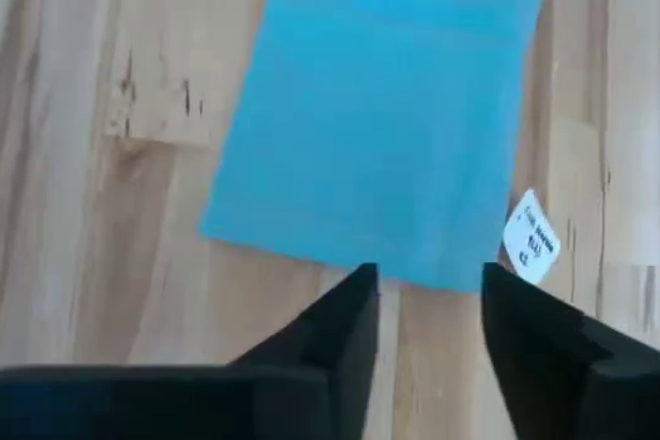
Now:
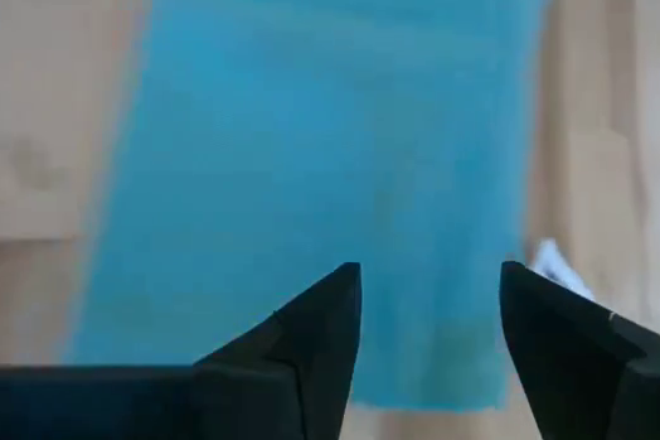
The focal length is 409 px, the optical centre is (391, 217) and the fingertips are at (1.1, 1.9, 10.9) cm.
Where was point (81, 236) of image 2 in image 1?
[213, 147]
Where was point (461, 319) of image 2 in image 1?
[467, 231]
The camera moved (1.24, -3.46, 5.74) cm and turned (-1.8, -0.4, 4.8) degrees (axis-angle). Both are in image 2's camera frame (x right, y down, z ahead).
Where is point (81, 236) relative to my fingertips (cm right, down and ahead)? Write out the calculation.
In image 1: (213, 147)
Lens distortion: small
Corrected for the turn = (213, 147) rotated by (1.8, 0.4, -4.8) degrees = (210, 149)
Shift in x = 210 - 81 = 129 px
Pixels from centre = 210 - 391 = -181 px
Depth = (focal length * move right - pixels from centre * move ahead) / shift = (409 * 1.24 - (-181) * 5.74) / 129 = (507.16 - (-1038.94)) / 129 = 1546.1 / 129 = 12.0 cm
Right of the camera = (x - centre x) * depth / focal length = (81 - 391) * 12.0 / 409 = -9.1 cm
Down from the camera = (y - centre y) * depth / focal length = (236 - 217) * 12.0 / 409 = 0.6 cm
Offset = (right, down, depth) - fingertips = (-9.1, 0.6, 12.0) - (1.1, 1.9, 10.9) = (-10.2, -1.3, 1.1) cm
Between the fingers? no
